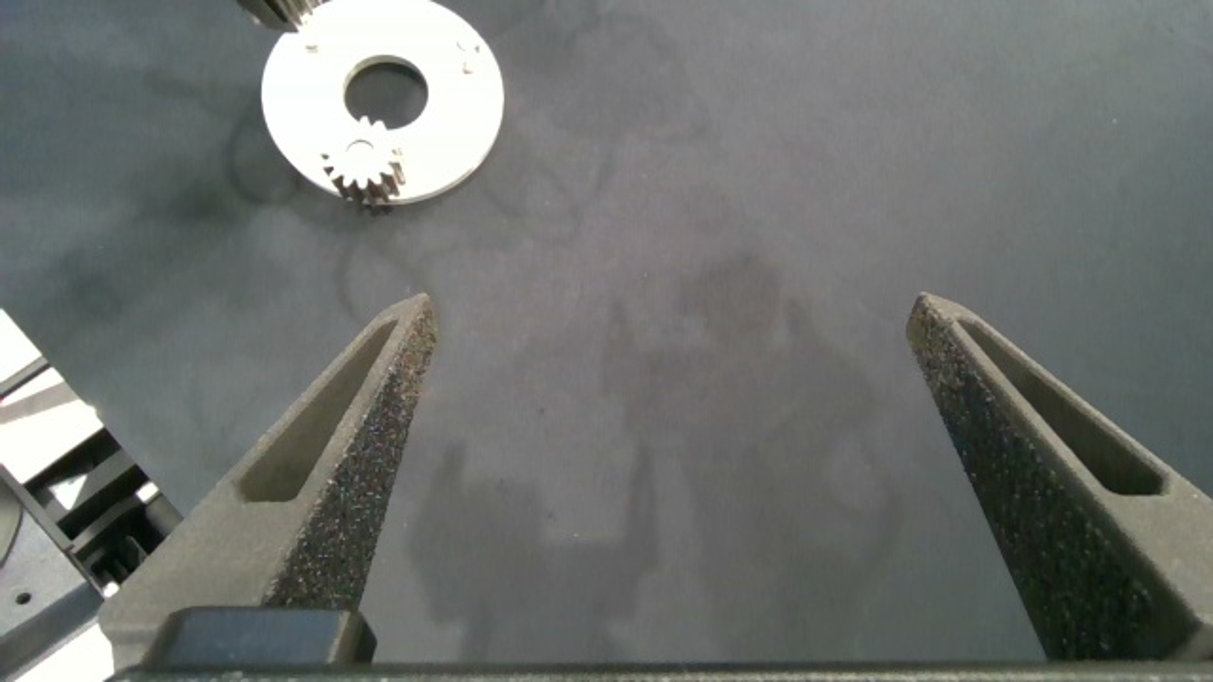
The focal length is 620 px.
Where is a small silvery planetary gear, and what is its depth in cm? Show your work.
Location: (364, 167)
Opposite edges: (347, 142), (395, 196)
Size in pixels = sqrt((395 - 347)^2 + (196 - 142)^2) = 72 px
Actual size ≈ 4.1 cm
Distance from the camera = focal length * actual size / size in pixels = 620 * 4.1 / 72 = 35.3 cm
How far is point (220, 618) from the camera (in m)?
0.064
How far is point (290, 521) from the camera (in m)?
0.074
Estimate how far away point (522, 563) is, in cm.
33.4
